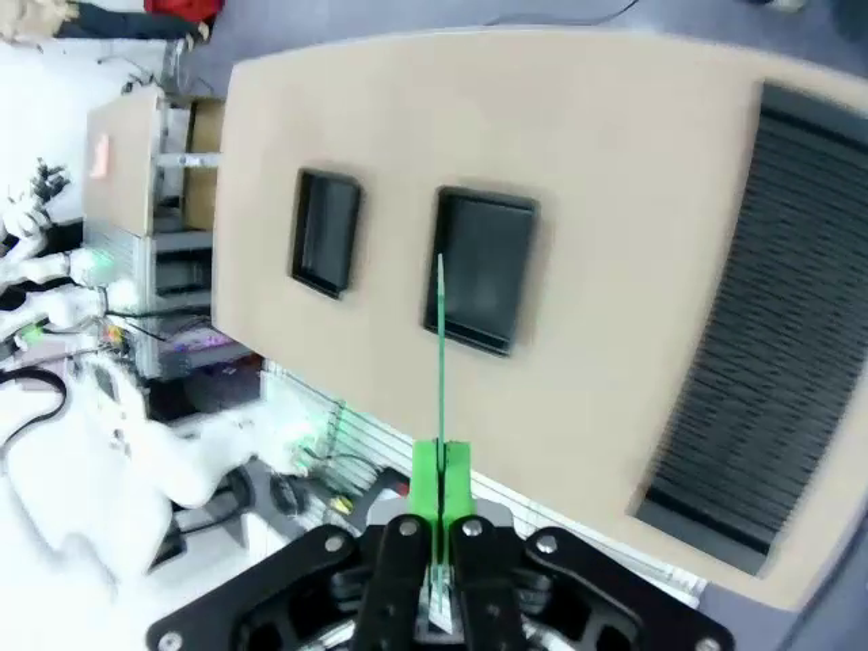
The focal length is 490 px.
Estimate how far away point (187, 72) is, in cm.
259.5
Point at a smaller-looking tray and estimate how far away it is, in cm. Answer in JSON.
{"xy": [330, 197], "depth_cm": 74.8}
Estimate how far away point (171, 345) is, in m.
2.183
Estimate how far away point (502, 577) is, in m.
0.086
